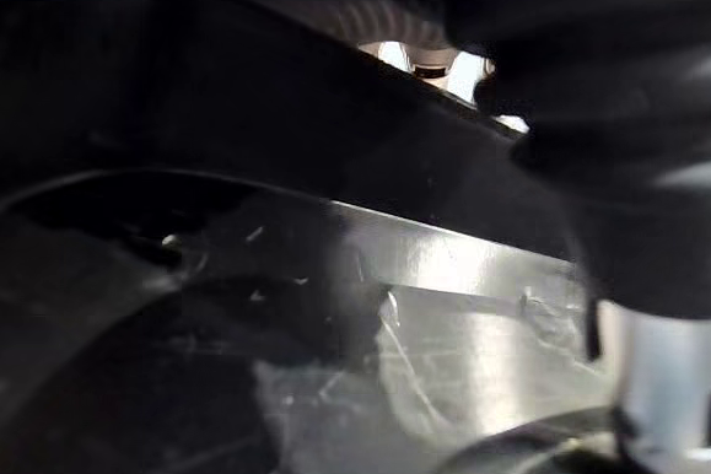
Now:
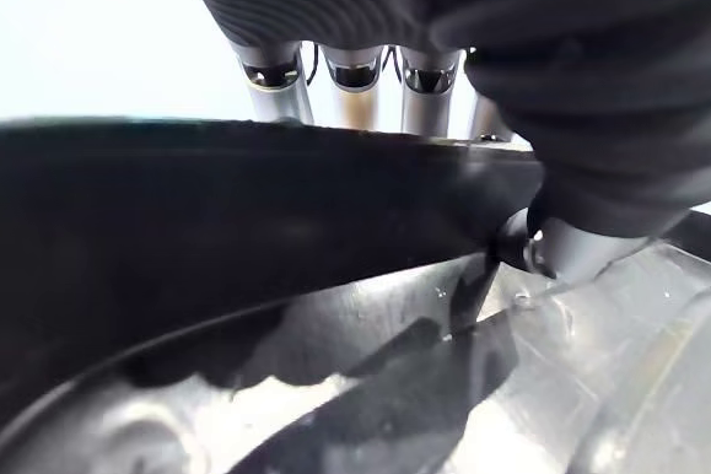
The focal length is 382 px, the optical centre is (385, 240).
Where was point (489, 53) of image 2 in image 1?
on the gripper
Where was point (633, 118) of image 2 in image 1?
on the gripper
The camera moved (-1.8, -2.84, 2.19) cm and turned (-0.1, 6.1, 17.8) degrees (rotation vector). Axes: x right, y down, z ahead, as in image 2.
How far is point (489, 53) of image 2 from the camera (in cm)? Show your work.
In image 1: it moves with the camera, so can't triangulate
Estimated depth: about 6.2 cm
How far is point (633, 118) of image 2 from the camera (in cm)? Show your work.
In image 1: it moves with the camera, so can't triangulate
Estimated depth: about 5.6 cm
